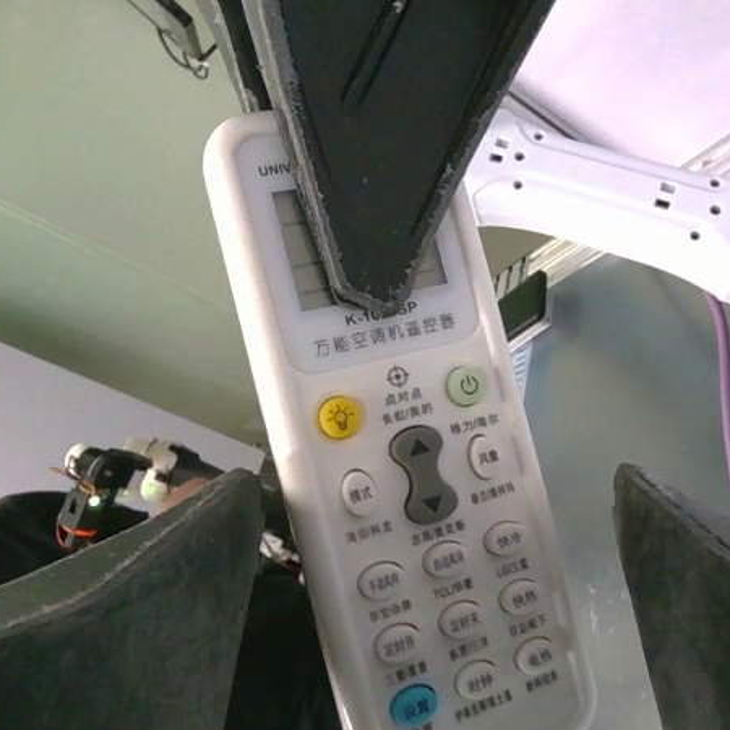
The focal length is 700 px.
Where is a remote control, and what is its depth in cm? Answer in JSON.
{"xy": [393, 414], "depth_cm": 12.8}
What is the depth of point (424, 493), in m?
0.13
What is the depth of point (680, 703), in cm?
10.7
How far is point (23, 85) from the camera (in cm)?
131.1
